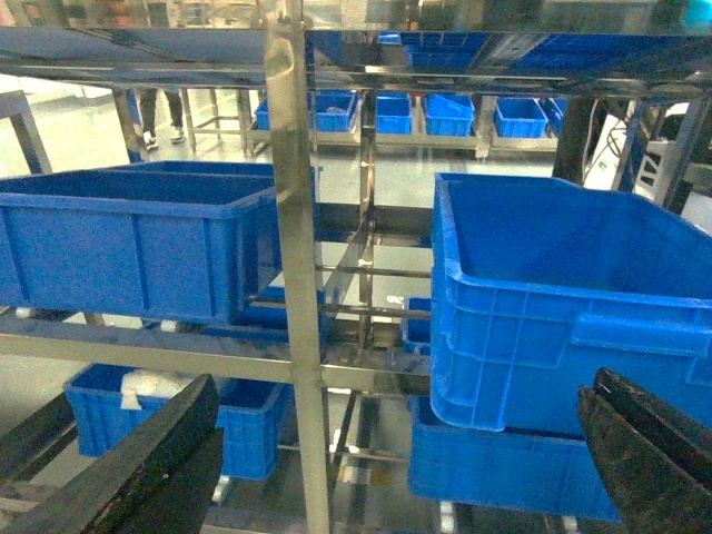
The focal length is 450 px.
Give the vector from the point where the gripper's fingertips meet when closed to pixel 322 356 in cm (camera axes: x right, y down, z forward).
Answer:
(-6.4, 7.6, 46.9)

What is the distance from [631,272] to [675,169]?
498mm

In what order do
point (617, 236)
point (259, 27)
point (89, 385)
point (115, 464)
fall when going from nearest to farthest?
point (115, 464) → point (259, 27) → point (617, 236) → point (89, 385)

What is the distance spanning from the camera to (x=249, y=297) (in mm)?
669

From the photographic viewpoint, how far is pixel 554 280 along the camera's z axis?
0.77m

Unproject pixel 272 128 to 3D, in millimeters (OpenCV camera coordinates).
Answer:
(-88, -141, 422)

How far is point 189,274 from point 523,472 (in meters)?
0.65

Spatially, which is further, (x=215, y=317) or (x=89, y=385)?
(x=89, y=385)

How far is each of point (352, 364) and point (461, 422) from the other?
0.18 metres

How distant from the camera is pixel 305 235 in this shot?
47.5 centimetres

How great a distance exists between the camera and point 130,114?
1.14 meters

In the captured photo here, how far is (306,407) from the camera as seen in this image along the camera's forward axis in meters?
0.61

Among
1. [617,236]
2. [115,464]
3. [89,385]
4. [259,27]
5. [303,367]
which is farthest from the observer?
[89,385]

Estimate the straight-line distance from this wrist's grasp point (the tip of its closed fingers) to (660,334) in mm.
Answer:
339

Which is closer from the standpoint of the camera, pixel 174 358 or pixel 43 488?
pixel 174 358

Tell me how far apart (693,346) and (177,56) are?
664 millimetres

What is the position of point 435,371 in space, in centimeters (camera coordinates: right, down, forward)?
(7.1, 9.4, 46.0)

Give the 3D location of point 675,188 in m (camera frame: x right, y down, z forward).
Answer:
(0.711, -0.208, 1.030)

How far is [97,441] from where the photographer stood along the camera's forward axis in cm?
89.4

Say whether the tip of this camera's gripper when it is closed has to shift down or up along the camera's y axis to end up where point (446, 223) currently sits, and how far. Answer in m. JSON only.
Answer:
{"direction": "up", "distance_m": 0.088}

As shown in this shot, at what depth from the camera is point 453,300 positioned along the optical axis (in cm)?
39.4

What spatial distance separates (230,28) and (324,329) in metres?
0.35

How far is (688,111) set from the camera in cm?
99.1

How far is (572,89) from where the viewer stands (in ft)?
2.79

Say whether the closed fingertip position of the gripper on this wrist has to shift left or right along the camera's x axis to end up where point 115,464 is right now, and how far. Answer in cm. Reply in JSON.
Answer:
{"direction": "left", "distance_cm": 4.8}

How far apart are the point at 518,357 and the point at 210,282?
0.41m

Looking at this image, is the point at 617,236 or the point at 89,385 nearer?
the point at 617,236
